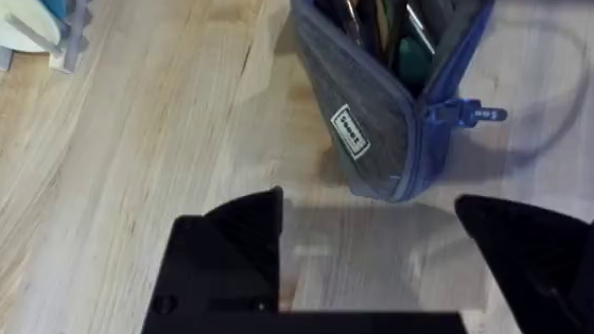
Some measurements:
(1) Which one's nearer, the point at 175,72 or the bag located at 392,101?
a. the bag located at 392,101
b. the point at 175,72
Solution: a. the bag located at 392,101
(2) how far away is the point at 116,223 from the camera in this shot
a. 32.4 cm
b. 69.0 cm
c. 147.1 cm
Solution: a. 32.4 cm
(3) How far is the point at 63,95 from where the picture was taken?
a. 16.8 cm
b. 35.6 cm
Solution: b. 35.6 cm
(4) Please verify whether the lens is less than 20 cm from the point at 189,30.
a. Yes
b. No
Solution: b. No
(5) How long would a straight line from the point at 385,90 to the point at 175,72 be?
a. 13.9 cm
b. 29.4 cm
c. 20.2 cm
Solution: c. 20.2 cm
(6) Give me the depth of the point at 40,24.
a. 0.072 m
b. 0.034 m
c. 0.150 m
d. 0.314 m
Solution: d. 0.314 m
